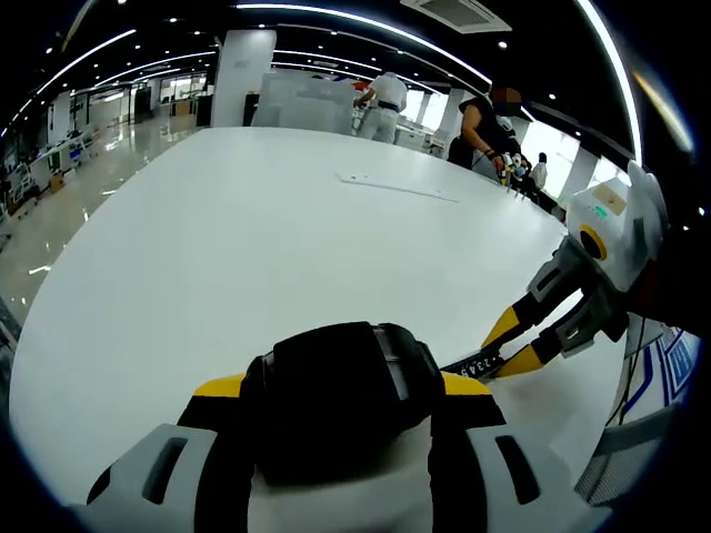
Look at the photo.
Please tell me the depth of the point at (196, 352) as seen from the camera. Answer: About 13.8 centimetres.
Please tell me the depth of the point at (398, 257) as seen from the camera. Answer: About 28.6 centimetres.
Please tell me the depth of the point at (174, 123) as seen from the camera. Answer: About 286.4 centimetres.
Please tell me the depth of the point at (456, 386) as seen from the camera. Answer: About 8.4 centimetres.
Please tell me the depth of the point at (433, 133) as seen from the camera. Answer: About 472.0 centimetres.
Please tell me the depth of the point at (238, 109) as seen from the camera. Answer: About 361.0 centimetres.
